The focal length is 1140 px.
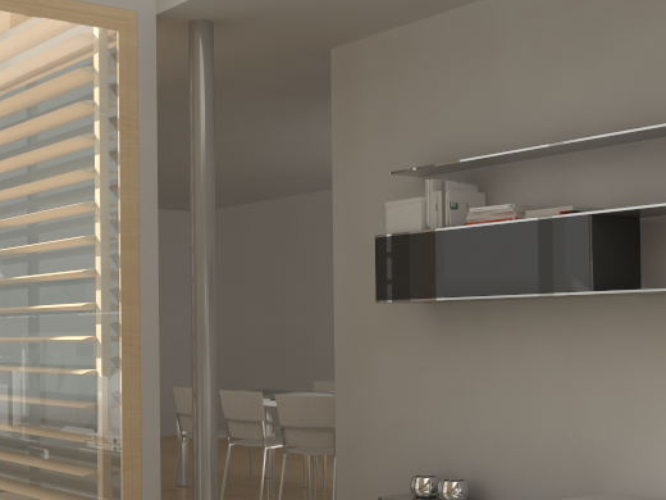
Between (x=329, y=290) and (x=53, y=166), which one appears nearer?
(x=53, y=166)

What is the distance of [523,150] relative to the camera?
4.77m

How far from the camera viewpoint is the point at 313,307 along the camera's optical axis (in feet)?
39.6

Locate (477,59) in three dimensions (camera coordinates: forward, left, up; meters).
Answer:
(5.25, -0.64, 0.85)

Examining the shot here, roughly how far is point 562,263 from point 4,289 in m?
2.28

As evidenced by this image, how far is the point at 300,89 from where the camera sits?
6999 millimetres

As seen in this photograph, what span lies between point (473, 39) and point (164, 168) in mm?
5345

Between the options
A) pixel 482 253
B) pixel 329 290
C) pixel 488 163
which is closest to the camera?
pixel 482 253

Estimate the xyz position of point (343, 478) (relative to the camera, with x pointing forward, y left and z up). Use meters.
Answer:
(5.83, -0.06, -1.18)

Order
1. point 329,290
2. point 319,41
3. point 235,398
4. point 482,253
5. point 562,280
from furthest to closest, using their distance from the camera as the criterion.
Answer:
point 329,290, point 235,398, point 319,41, point 482,253, point 562,280

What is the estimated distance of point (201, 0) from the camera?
5.10 meters

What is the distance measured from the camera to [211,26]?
214 inches

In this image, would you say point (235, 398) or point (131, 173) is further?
point (235, 398)

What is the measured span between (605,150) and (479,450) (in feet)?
4.70

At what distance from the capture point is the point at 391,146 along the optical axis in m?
5.66

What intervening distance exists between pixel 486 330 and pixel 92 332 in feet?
5.76

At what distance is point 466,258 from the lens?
4839 millimetres

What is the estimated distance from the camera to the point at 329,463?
1048cm

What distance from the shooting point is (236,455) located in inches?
439

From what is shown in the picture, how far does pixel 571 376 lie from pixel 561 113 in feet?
3.59

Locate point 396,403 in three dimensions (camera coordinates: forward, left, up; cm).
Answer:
(556, -31, -75)

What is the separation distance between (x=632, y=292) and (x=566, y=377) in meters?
0.68

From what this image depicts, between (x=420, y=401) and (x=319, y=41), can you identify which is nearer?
(x=420, y=401)
